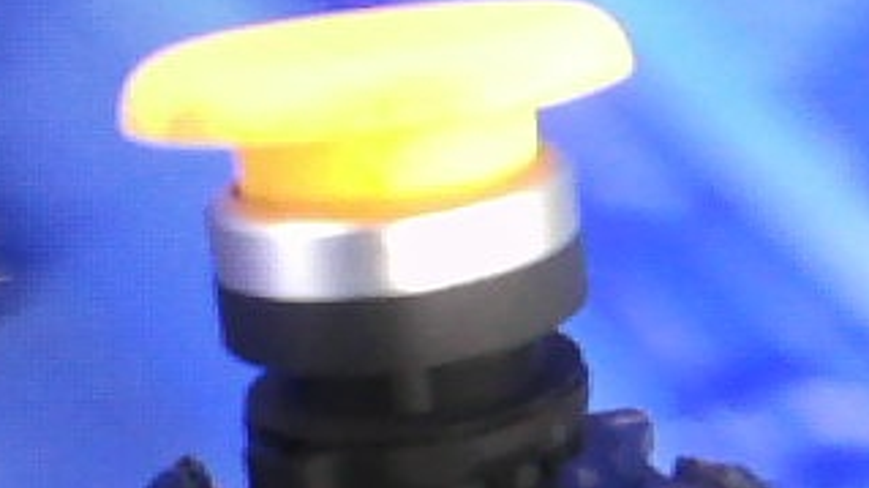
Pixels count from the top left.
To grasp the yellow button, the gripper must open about 16 mm.
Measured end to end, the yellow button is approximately 35 mm.
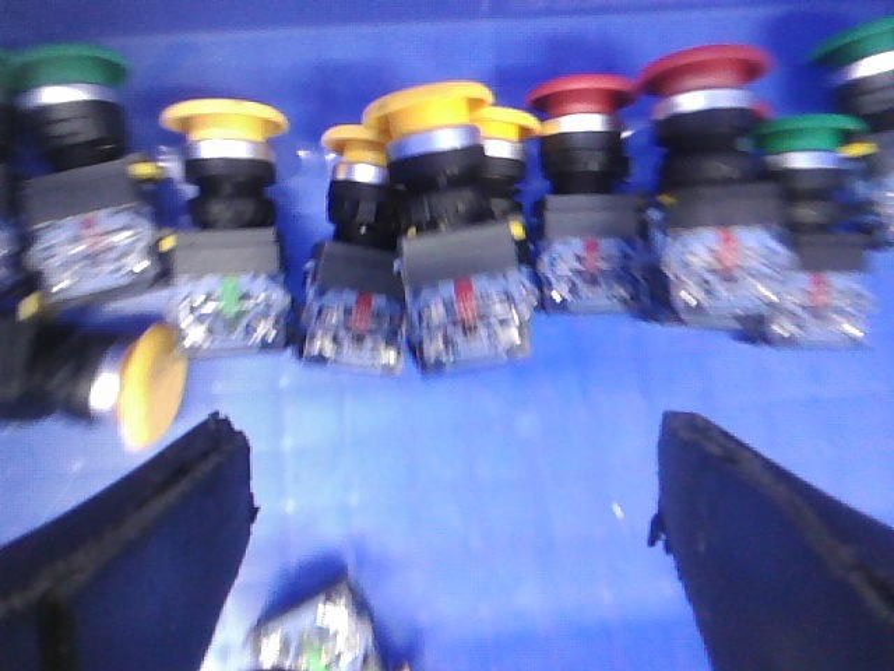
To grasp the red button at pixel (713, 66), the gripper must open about 11 mm.
